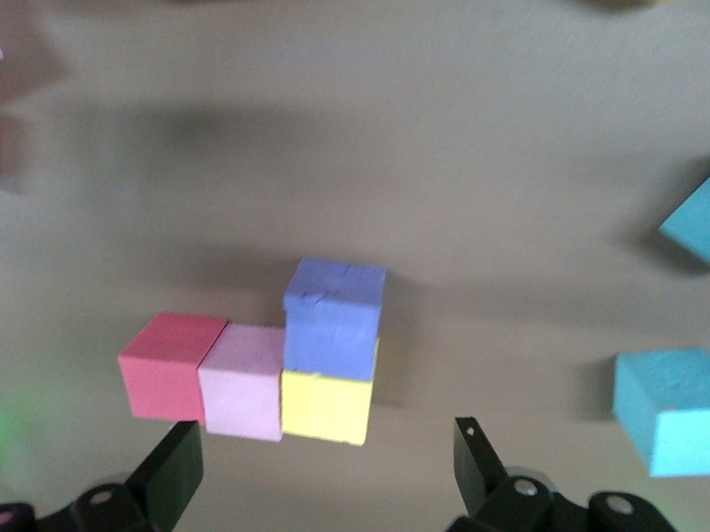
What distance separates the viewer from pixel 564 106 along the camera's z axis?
25.4 cm

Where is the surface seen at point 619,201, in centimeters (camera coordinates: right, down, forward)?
(16.8, -4.3, 27.4)

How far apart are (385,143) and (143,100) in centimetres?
16.4

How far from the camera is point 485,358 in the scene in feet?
1.105

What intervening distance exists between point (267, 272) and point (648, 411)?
0.280 meters

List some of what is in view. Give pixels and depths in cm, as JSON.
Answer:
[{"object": "yellow block", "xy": [328, 407], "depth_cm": 30.2}, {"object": "purple block", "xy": [333, 317], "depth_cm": 27.2}]

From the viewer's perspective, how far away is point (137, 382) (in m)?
0.316

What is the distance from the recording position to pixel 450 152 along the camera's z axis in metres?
0.274

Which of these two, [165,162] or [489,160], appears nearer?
[489,160]

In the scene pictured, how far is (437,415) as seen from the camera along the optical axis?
1.206ft

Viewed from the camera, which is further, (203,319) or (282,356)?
(203,319)

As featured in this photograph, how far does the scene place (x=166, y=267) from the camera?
33.8cm

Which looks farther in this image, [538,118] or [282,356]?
[282,356]

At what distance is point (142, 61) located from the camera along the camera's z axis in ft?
0.895

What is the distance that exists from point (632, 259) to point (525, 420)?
0.157 meters

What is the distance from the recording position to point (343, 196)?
0.968 ft

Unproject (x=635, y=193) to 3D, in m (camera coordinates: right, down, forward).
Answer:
(0.176, -0.047, 0.270)

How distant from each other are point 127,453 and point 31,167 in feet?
0.968
